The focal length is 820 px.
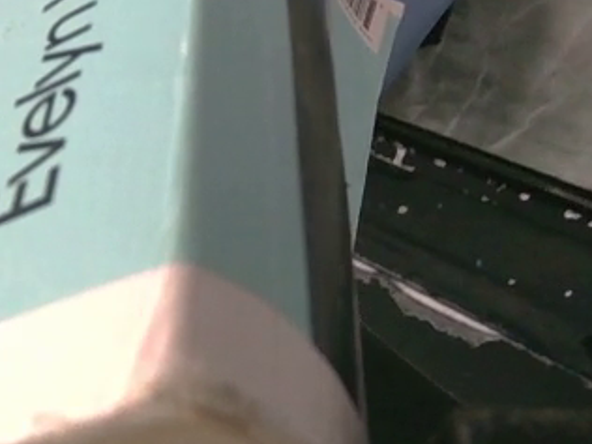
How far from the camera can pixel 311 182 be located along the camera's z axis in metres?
0.074

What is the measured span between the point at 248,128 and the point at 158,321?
0.023m

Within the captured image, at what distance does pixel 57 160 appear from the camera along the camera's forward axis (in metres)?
0.065

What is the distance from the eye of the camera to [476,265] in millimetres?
357

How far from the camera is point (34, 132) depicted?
0.070 m

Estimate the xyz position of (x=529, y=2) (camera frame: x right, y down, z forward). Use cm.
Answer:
(9.2, -8.7, 32.1)

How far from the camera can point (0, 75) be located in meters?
0.080

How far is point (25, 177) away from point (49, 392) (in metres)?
0.023

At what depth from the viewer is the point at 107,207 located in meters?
0.058

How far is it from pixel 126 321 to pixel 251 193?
17 millimetres

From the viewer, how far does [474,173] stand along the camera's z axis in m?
0.351

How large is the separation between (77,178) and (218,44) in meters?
0.017

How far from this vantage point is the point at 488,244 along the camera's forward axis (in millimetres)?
352

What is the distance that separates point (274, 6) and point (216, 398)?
0.158 feet

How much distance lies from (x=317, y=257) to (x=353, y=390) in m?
0.011

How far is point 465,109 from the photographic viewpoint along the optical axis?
348 millimetres

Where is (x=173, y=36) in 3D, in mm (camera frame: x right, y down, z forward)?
(-11, -16, 69)

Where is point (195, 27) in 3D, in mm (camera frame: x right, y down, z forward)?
(-9, -17, 69)
